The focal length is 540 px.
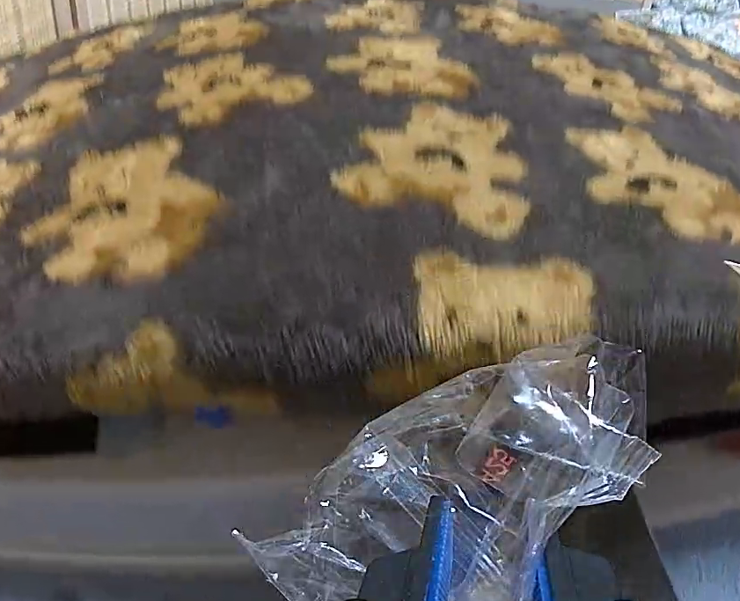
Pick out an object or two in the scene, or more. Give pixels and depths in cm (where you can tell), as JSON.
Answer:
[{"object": "bed", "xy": [313, 179], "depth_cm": 28.2}, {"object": "crumpled clear plastic wrapper", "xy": [490, 443]}]

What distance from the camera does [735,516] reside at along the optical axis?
1.686 ft

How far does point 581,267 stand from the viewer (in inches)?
9.22

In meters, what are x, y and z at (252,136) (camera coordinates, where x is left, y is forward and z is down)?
(0.075, 0.319, -0.101)

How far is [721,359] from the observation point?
23.1 cm

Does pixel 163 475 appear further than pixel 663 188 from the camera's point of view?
Yes

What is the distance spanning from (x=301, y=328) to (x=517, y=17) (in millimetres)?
499

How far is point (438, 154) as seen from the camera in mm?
303

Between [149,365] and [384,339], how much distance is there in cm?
10.0

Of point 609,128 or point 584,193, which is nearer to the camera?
point 584,193

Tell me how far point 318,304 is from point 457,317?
0.185 ft

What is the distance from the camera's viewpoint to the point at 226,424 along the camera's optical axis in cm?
36.9

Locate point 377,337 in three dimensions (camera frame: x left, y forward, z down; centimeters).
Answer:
(-0.3, 21.7, 1.5)

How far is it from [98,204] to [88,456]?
0.582 ft

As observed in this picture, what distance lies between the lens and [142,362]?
21.4 cm

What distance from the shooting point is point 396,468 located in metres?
0.140

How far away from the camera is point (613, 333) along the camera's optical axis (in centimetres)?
21.8

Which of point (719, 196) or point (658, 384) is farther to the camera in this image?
point (719, 196)
